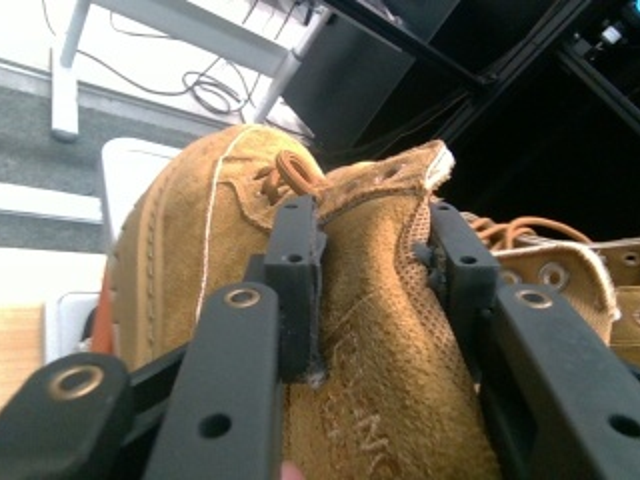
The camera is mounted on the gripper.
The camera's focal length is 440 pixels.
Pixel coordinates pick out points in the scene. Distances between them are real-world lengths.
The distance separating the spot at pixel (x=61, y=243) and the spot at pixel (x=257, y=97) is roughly 127.0 cm.
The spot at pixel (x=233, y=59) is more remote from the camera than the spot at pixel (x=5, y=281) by 137.6 cm.
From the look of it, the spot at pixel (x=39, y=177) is 118.0 cm from the camera.
